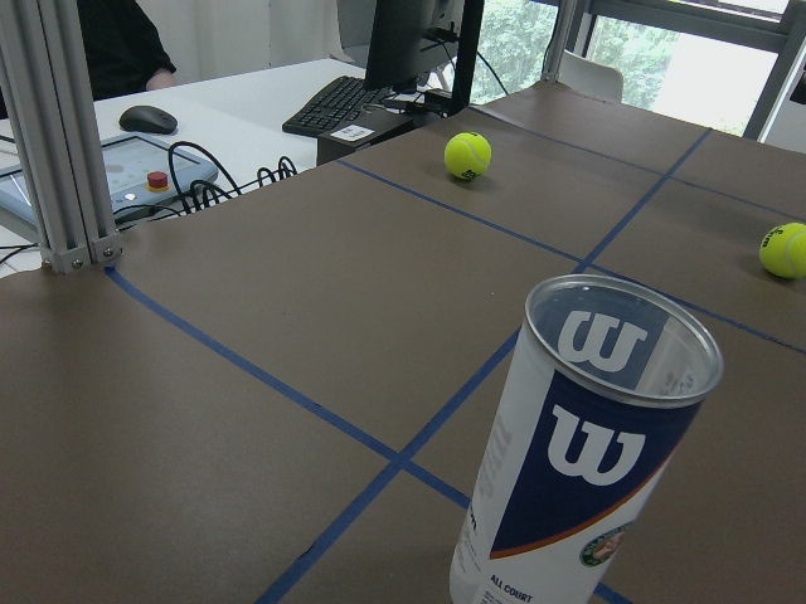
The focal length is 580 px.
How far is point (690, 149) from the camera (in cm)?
112.3
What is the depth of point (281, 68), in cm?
160.4
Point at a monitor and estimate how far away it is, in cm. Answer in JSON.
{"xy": [418, 34], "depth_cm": 116.3}
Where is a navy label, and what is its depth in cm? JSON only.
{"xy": [597, 447], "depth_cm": 22.0}
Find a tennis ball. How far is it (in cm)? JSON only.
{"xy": [469, 154], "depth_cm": 83.5}
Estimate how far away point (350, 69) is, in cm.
168.2
